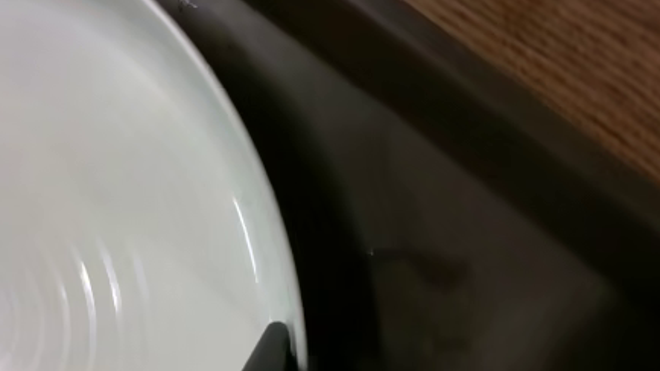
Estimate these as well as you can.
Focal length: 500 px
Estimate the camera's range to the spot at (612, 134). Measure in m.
0.090 m
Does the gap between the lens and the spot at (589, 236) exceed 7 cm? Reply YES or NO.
YES
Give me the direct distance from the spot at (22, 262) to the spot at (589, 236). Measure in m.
0.121 m
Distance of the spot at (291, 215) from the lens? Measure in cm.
10.1 cm
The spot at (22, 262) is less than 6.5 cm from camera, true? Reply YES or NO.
NO
